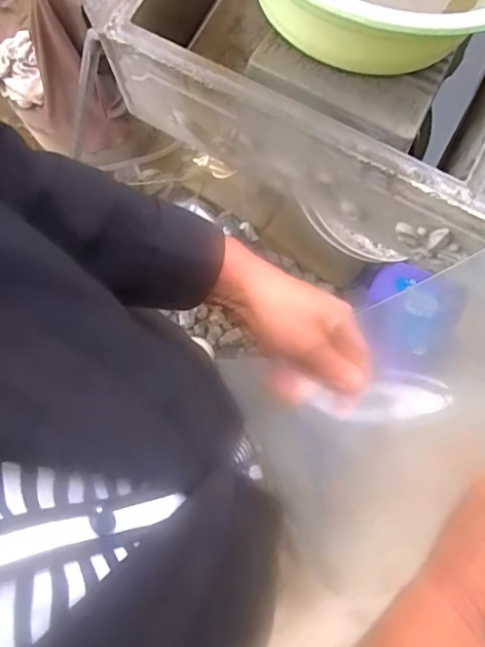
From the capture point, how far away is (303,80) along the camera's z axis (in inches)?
26.66

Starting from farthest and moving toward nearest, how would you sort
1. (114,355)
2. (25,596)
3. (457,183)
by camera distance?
(457,183) → (114,355) → (25,596)

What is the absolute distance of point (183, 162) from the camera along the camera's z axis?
142.0 cm

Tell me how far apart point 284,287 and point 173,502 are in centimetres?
18.3

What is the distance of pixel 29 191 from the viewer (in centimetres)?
33.8

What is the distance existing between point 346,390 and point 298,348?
51 mm

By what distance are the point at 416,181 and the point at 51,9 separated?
0.87 metres

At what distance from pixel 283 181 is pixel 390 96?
0.19m

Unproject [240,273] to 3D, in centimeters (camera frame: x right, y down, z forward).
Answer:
(-0.1, -3.6, 39.8)

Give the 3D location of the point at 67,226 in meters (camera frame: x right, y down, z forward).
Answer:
(-0.109, -0.061, 0.350)

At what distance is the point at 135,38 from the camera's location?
68.2 centimetres

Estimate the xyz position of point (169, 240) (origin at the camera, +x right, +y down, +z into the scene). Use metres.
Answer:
(-0.049, -0.057, 0.380)

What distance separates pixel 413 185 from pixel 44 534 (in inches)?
22.18

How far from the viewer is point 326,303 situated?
16.41 inches

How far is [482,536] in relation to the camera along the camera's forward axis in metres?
0.36

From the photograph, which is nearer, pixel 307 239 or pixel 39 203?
pixel 39 203

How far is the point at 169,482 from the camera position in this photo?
0.911 ft

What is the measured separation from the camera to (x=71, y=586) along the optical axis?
0.709 feet

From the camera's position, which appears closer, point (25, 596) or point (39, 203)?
point (25, 596)

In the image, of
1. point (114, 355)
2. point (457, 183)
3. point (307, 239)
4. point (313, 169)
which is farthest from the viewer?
point (307, 239)

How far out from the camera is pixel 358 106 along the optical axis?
0.67m

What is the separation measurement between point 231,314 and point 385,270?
100.4 centimetres

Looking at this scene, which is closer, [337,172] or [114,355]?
[114,355]
